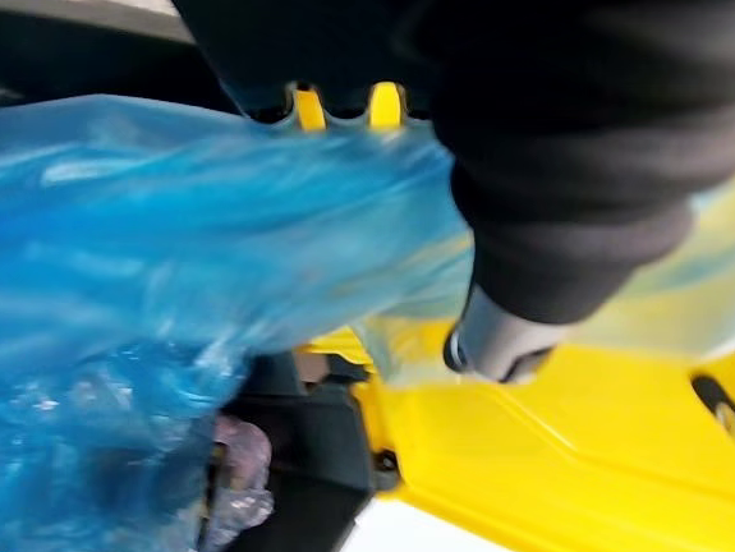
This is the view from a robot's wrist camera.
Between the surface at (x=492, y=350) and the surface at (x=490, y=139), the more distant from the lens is the surface at (x=492, y=350).
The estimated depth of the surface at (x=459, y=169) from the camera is 2.7 inches.
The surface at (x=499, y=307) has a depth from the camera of 3.2 inches.
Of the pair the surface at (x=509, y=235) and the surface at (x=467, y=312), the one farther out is the surface at (x=467, y=312).
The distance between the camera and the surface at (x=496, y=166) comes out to 2.4 inches.
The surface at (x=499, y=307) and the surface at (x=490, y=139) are 1.4 inches apart.
